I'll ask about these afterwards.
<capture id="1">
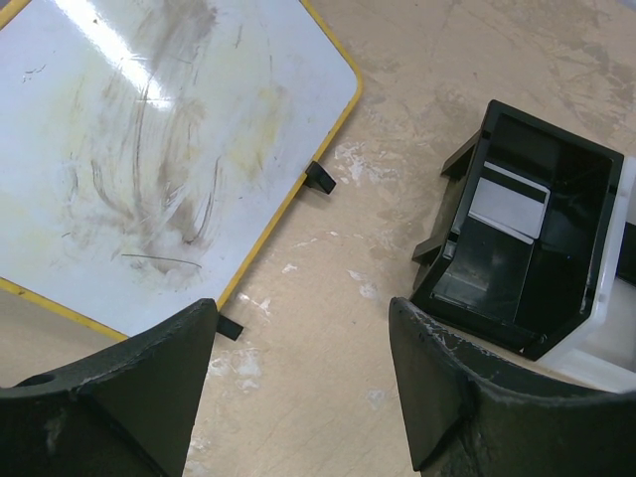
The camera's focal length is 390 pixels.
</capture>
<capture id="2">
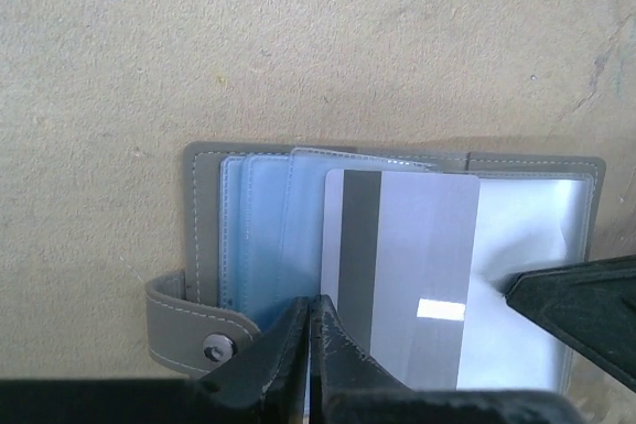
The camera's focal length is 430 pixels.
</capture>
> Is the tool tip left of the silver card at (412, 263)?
Yes
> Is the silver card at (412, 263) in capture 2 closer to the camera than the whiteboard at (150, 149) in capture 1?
Yes
